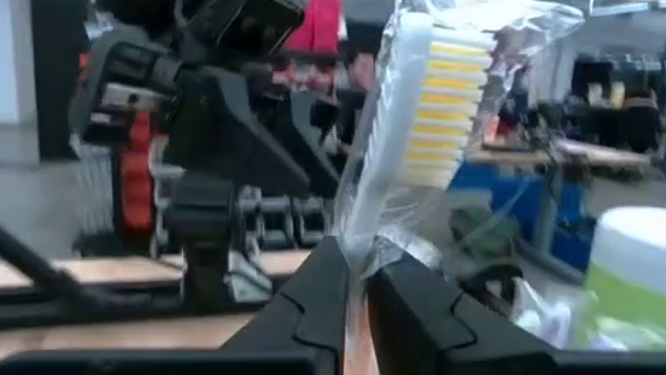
Which one is closer up, the spot at [511, 253] or the bristles @ [445, 105]?
bristles @ [445, 105]
Which one is closer up, the spot at [588, 218] or the spot at [119, 148]?
spot at [119, 148]
Which one is closer up, the spot at [555, 199] or the spot at [269, 33]?
spot at [269, 33]
Which one is closer up, the spot at [459, 110] or the spot at [266, 16]?
spot at [459, 110]
Measure the bristles @ [445, 105] to the spot at [511, 253], straight line. I need it in centimeters. Number only.
322.1
